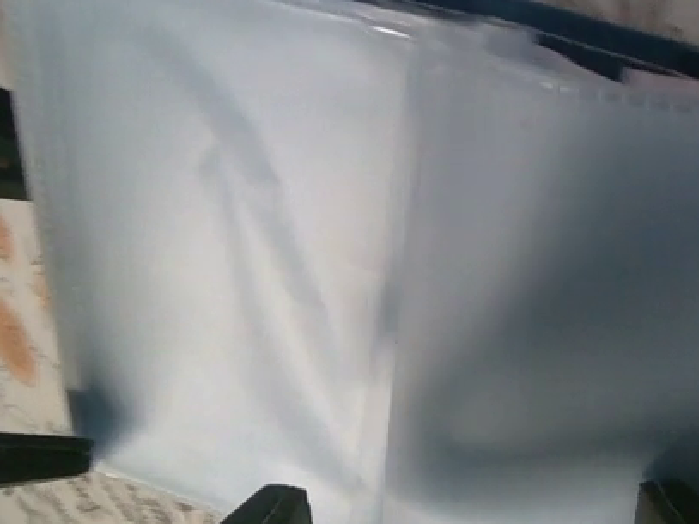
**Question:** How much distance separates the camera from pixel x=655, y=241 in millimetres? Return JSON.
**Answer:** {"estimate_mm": 76}

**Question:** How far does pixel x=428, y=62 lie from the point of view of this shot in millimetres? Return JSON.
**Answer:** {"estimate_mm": 84}

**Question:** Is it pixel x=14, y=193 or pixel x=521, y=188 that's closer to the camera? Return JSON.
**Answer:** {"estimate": "pixel x=521, y=188"}

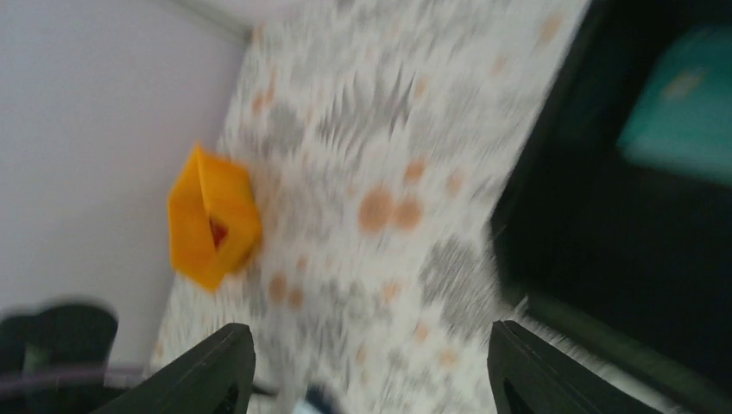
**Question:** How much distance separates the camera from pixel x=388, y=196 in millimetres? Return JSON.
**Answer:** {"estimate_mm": 344}

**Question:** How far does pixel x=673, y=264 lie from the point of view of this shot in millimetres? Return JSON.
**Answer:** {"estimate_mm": 184}

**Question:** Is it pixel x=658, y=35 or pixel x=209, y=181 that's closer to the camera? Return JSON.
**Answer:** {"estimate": "pixel x=658, y=35"}

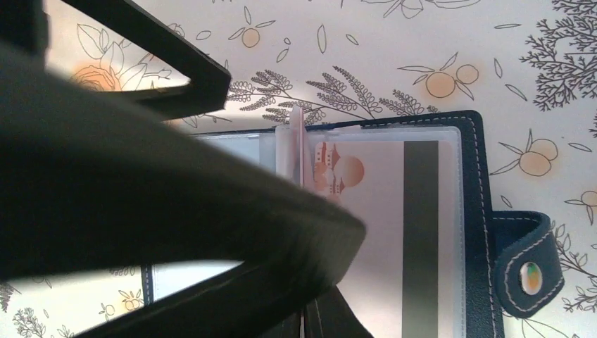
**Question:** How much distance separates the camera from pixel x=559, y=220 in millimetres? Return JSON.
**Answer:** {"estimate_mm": 114}

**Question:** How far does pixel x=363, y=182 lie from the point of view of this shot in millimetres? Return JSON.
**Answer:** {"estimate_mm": 129}

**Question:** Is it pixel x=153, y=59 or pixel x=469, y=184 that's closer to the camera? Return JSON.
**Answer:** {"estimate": "pixel x=469, y=184"}

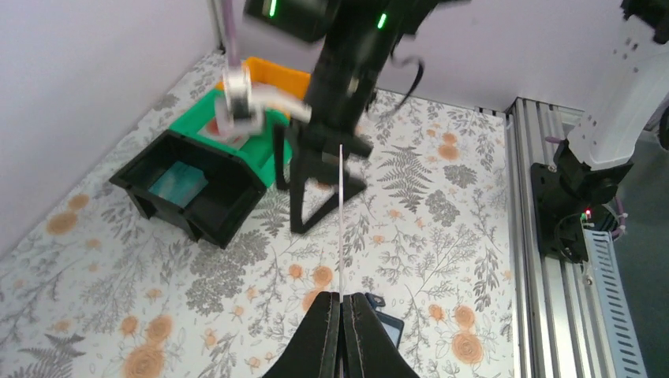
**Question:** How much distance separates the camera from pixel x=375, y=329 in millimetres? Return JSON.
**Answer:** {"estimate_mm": 69}

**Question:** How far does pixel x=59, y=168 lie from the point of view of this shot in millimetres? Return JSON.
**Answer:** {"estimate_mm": 525}

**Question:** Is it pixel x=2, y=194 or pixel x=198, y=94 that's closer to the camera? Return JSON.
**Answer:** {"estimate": "pixel x=2, y=194"}

